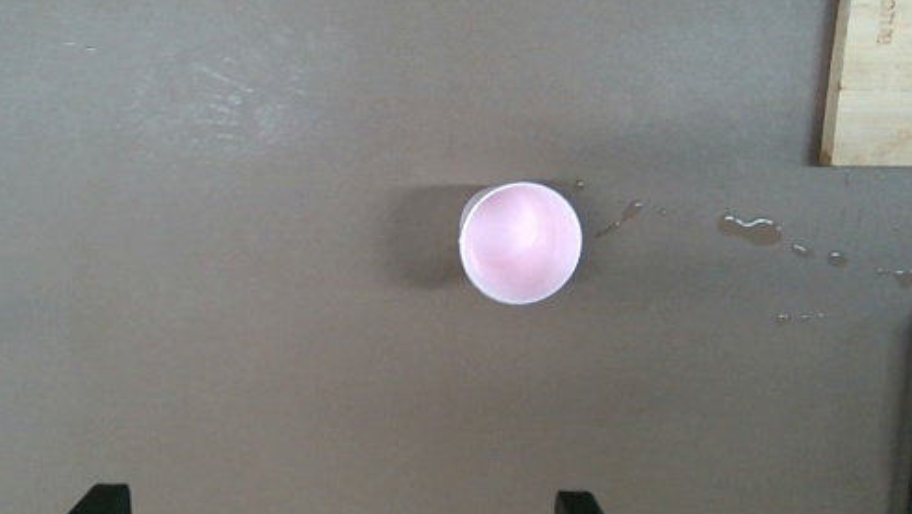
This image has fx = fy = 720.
Can I get the width of the pink cup? No need to be exact. Use a full sentence.
=> The span of the pink cup from edge to edge is 8 cm.
